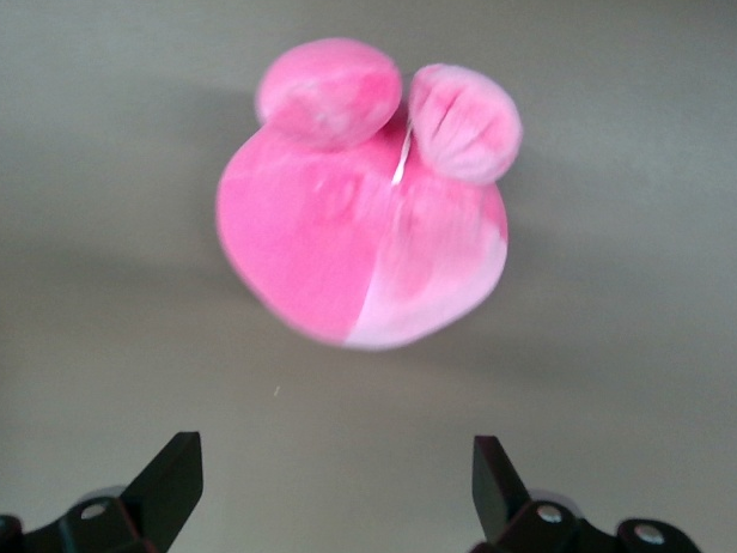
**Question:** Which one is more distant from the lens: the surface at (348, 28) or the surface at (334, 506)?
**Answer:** surface at (334, 506)

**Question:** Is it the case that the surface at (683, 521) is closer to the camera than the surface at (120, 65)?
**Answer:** no

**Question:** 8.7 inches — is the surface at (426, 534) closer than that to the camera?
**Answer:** no

